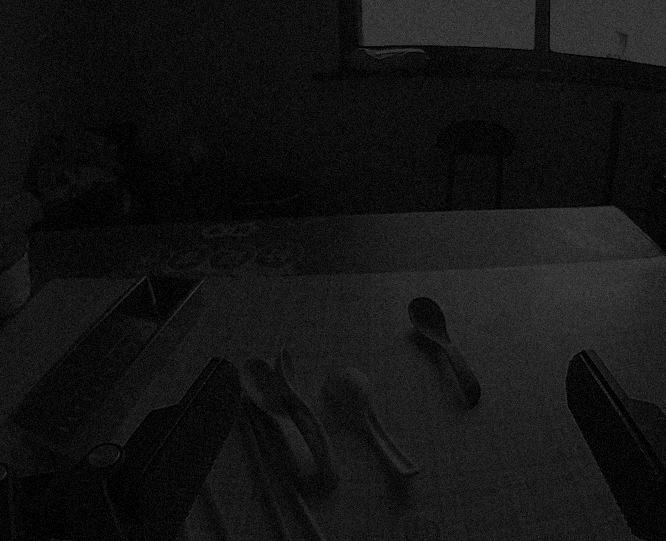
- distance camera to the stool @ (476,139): 1280 mm.
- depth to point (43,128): 1056 mm.
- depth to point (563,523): 243 mm.
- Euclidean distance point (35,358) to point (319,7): 1237 mm.
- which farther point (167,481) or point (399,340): Point (399,340).
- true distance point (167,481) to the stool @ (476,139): 1366 mm.
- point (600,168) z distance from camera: 1360 mm.
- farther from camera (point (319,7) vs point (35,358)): Point (319,7).
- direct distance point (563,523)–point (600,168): 1478 mm.
